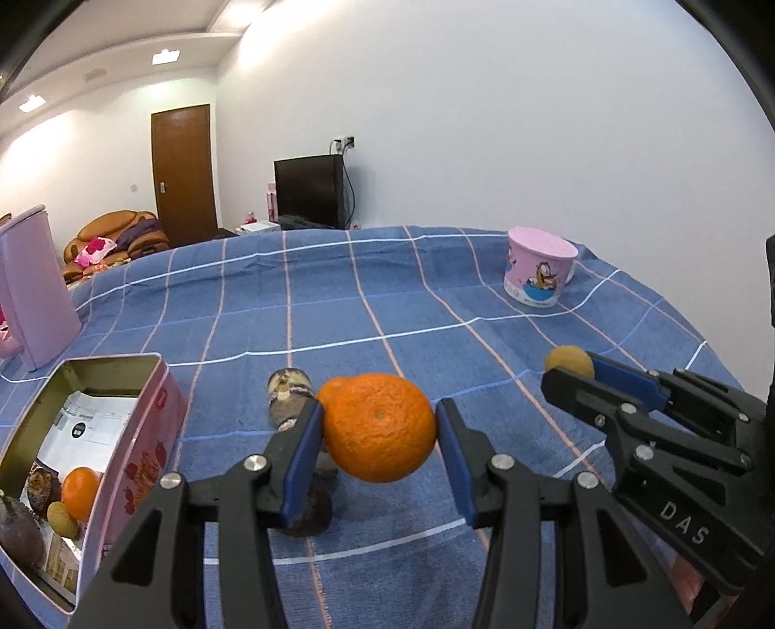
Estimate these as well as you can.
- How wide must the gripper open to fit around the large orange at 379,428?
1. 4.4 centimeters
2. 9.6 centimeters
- 1. 4.4 centimeters
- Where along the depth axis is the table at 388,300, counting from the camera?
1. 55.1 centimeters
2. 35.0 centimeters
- 2. 35.0 centimeters
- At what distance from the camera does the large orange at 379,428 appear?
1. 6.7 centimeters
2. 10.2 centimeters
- 2. 10.2 centimeters
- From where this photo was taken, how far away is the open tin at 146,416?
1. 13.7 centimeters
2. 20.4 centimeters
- 1. 13.7 centimeters
